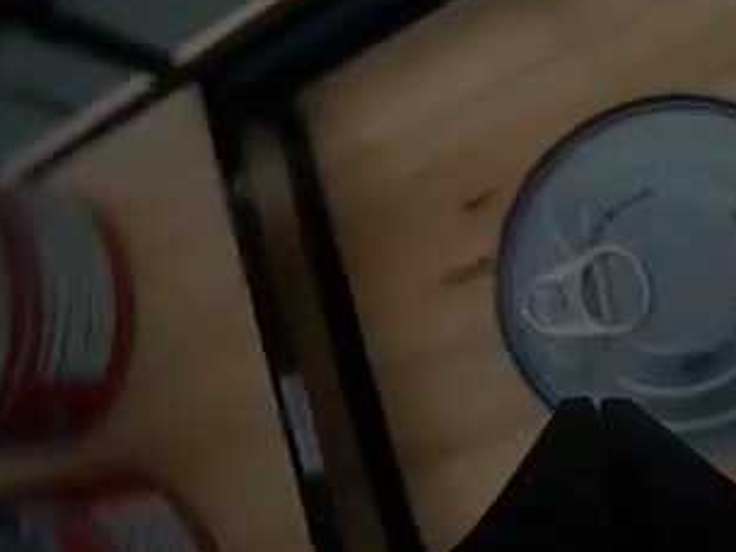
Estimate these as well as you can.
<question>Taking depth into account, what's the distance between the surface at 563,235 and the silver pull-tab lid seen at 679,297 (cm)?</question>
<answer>3.3 cm.</answer>
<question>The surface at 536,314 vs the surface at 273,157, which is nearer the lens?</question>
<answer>The surface at 536,314.</answer>
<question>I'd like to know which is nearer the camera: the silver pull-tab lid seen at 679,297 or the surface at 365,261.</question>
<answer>The silver pull-tab lid seen at 679,297.</answer>
